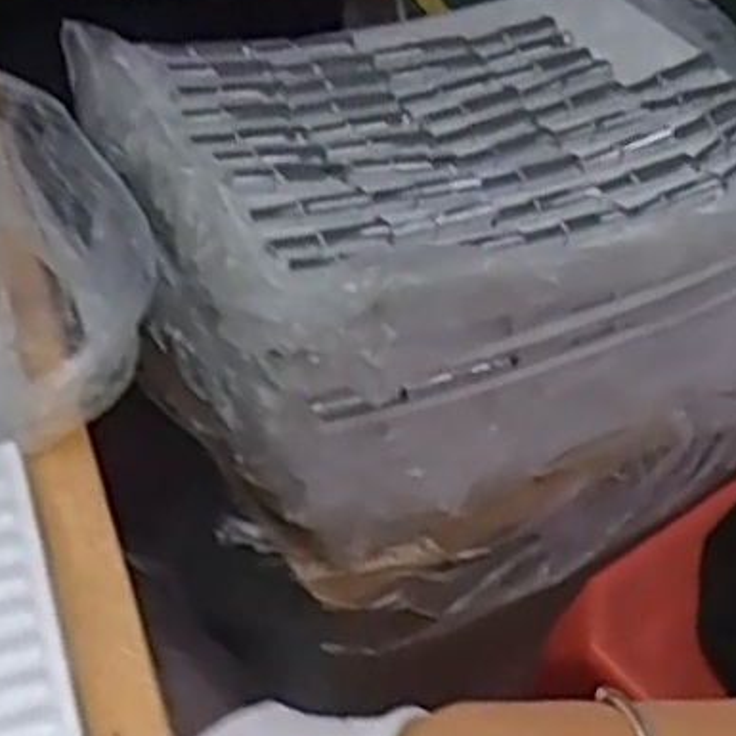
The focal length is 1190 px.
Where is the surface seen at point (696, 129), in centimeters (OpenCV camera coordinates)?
(23.6, -17.2, 85.4)

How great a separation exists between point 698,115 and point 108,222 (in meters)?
0.45

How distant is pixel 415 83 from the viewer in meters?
0.89

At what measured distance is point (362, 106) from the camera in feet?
2.82

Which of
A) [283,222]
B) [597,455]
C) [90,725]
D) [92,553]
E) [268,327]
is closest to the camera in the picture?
[90,725]

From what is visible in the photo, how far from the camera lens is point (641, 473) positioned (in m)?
0.84

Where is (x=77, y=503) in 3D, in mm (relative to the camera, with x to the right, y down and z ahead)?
(-120, 57, 505)

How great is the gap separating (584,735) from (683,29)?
750 mm

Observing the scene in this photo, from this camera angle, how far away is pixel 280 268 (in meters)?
0.69

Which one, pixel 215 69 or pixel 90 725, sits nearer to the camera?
pixel 90 725

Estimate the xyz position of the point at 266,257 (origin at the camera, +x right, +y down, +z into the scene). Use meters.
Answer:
(-0.057, -0.063, 0.704)

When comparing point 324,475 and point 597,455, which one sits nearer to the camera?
point 324,475

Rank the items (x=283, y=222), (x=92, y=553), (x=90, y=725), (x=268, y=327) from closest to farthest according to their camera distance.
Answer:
(x=90, y=725), (x=92, y=553), (x=268, y=327), (x=283, y=222)

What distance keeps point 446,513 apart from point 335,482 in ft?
0.28

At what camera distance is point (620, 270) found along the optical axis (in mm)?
772

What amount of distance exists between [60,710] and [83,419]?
0.472ft

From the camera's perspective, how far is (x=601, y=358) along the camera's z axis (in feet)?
2.67

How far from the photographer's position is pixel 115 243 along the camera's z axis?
0.62 m

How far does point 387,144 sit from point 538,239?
13.5 cm

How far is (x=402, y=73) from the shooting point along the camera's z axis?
90.0 centimetres

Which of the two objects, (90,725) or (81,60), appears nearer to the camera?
(90,725)

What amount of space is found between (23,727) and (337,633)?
357mm

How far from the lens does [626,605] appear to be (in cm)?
71.5
